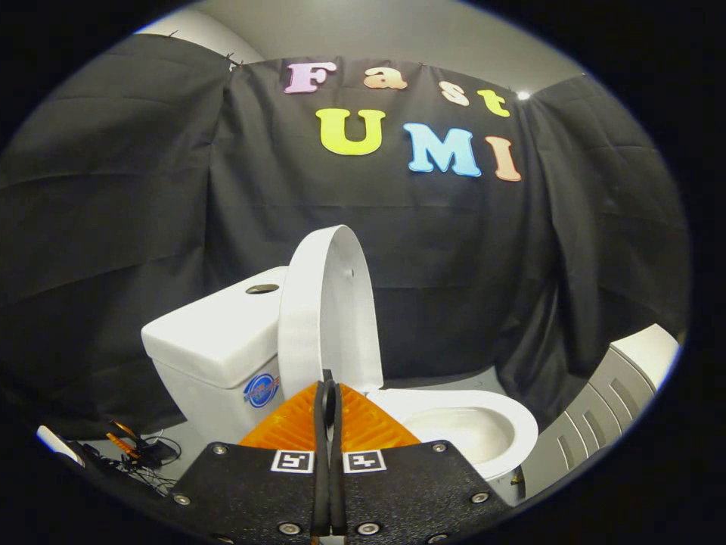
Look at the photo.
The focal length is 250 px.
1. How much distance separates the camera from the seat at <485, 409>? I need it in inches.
16.5 in
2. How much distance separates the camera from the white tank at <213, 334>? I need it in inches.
7.2 in
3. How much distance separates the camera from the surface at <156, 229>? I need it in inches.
25.4 in
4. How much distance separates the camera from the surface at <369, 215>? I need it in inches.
42.4 in
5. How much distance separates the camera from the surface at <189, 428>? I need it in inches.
23.8 in
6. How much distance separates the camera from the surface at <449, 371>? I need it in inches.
46.5 in
